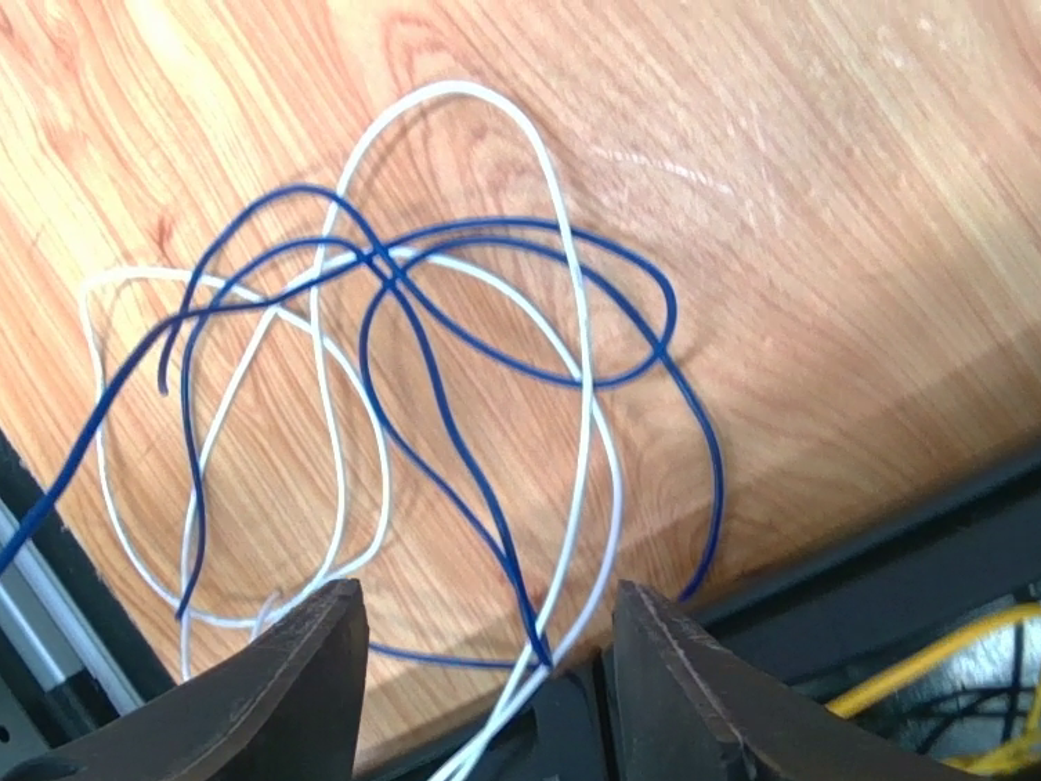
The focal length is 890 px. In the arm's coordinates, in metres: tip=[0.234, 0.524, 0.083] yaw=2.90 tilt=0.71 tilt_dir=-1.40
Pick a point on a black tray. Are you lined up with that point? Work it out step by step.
Black tray: at (967, 528)
Going straight down, the gripper lands at: (576, 507)
Error right in the image ≈ 0.074 m
Error up in the image ≈ 0.011 m (as if seen from straight overhead; perspective puts the point's pixel below the landing spot)
Image right, in the arm's axes = (cos(yaw), sin(yaw)) = (cos(2.90), sin(2.90)) = (-0.971, 0.239)
Image up, in the arm's axes = (-sin(yaw), cos(yaw)) = (-0.239, -0.971)
Move = error right × image right + error up × image up = 0.074 × (-0.971, 0.239) + 0.011 × (-0.239, -0.971) = (-0.074, 0.007) m
New position = tip + move = (0.234, 0.524) + (-0.074, 0.007) = (0.160, 0.531) m
Distance to move = √((-0.074)² + 0.007²) = 0.074 m
Lined up (within 0.02 m)? 0.074 ≥ 0.02, so no
